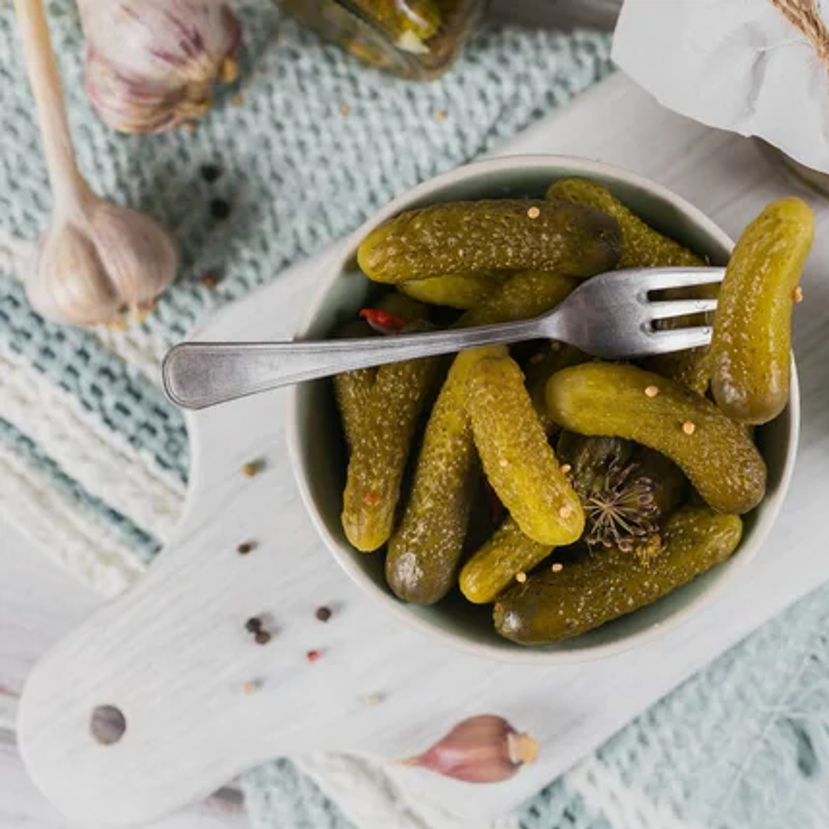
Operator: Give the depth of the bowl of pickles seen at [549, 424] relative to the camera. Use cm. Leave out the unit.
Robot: 51.3
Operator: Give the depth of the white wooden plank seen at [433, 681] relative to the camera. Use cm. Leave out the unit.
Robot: 56.8
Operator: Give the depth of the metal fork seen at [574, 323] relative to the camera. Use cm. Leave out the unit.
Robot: 51.1
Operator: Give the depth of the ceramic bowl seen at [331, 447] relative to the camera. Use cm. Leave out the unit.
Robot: 53.0
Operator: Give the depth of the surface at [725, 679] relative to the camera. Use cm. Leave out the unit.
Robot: 58.7
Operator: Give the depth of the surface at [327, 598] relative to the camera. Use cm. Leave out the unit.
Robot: 56.4
